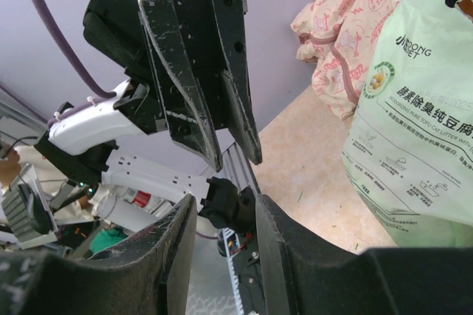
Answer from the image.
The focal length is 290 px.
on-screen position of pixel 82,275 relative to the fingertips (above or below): Below.
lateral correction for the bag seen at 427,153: Right.
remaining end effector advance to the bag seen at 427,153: 11.9cm.
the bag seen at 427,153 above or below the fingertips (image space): Above.
